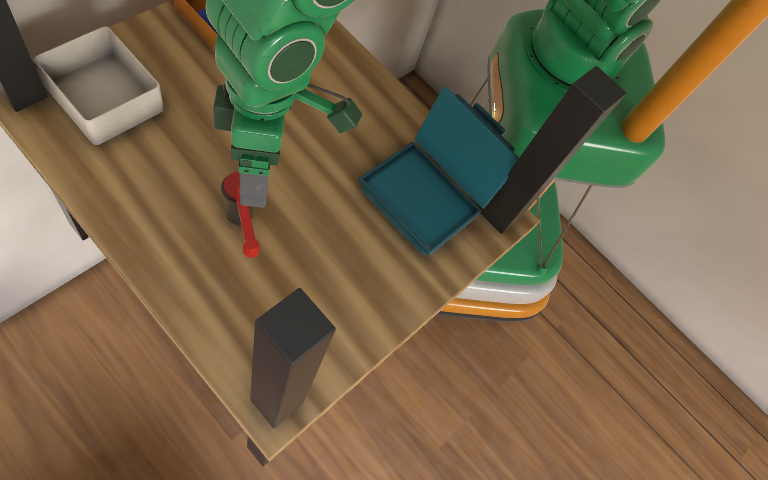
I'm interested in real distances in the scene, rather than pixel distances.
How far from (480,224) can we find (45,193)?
0.92 meters

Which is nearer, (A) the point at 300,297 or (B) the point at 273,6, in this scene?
(B) the point at 273,6

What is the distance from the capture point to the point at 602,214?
6.301ft

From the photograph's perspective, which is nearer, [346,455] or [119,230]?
[119,230]

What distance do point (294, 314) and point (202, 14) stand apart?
692 millimetres

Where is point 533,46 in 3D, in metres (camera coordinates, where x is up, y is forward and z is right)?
(0.348, 1.109, 0.269)

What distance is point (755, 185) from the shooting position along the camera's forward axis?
149.4 cm

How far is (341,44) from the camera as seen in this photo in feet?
3.60

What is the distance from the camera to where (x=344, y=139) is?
1009 millimetres

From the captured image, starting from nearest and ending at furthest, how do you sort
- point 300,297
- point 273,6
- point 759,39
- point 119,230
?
point 273,6, point 300,297, point 119,230, point 759,39

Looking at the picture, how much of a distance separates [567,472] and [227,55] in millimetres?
1520

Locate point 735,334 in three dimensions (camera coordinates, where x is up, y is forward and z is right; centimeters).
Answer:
(-27.5, 179.9, 102.4)

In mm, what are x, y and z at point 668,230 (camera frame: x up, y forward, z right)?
(27, 1766, 813)

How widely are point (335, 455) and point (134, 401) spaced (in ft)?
1.71

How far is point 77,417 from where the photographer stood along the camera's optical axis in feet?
4.90

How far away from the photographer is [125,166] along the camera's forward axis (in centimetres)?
90.8

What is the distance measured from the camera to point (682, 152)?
1.59 meters

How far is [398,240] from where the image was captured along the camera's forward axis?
0.95 meters

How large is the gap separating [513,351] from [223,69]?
4.671 ft

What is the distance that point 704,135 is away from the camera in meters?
1.52

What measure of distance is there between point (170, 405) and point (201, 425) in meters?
0.09

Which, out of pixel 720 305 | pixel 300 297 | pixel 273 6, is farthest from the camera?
pixel 720 305

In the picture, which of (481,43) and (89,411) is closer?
(89,411)
